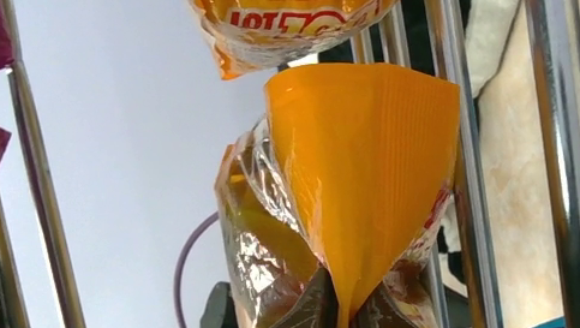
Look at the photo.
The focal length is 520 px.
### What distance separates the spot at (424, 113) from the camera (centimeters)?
about 11.3 centimeters

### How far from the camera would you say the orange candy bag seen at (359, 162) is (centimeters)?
about 10.8 centimeters

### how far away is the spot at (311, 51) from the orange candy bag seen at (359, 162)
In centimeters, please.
about 8.3 centimeters

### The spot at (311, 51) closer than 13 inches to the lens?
yep

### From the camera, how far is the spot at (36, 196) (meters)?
about 0.260 meters

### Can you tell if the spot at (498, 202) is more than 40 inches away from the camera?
nope

